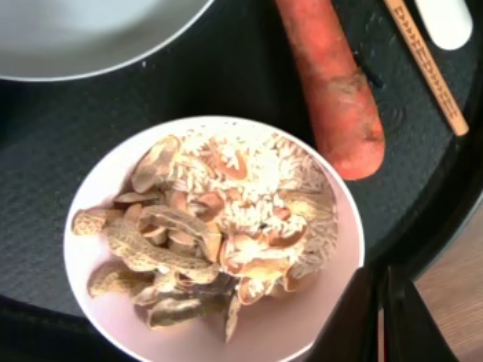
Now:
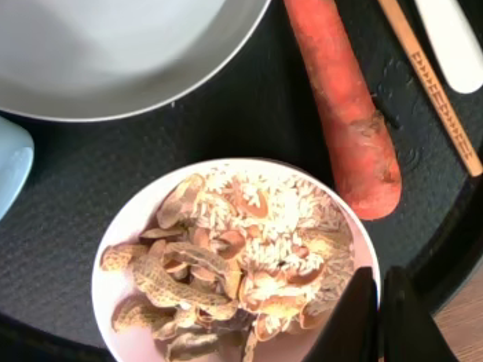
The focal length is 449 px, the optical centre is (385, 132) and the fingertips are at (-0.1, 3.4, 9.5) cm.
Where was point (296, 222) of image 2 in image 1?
[276, 184]
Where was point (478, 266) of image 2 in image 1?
[460, 230]
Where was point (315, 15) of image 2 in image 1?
out of view
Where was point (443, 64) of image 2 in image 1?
[427, 19]
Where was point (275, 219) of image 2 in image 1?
[255, 181]
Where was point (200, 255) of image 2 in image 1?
[176, 217]
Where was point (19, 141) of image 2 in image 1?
out of view
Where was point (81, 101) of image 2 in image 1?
[43, 59]
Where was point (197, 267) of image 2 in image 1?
[175, 231]
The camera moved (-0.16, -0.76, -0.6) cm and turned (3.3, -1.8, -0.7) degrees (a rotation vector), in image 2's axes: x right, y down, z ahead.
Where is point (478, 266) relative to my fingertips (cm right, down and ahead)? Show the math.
Same point in image 1: (460, 230)
Lens distortion: small
Corrected for the turn = (460, 230) rotated by (-3.3, 1.8, 0.7) degrees = (474, 259)
Shift in y = 259 - 266 = -7 px, too small to triangulate
Estimated depth ≈ 23.3 cm
Right of the camera = (x - centre x) · depth / focal length = (478 - 385) · 23.3 / 449 = 4.8 cm
Down from the camera = (y - centre y) · depth / focal length = (266 - 132) · 23.3 / 449 = 7.0 cm
Offset = (right, down, depth) - fingertips = (4.8, 7.0, 23.3) - (-0.1, 3.4, 9.5) = (4.9, 3.6, 13.8) cm
Between the fingers? no
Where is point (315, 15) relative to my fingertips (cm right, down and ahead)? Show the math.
Same point in image 1: out of view, so can't triangulate
Estimated depth ≈ 19.8 cm
Right of the camera = (x - centre x) · depth / focal length = (315 - 385) · 19.8 / 449 = -3.1 cm
Down from the camera = (y - centre y) · depth / focal length = (15 - 132) · 19.8 / 449 = -5.2 cm
Offset = (right, down, depth) - fingertips = (-3.1, -5.2, 19.8) - (-0.1, 3.4, 9.5) = (-3.0, -8.6, 10.3) cm
Between the fingers? no
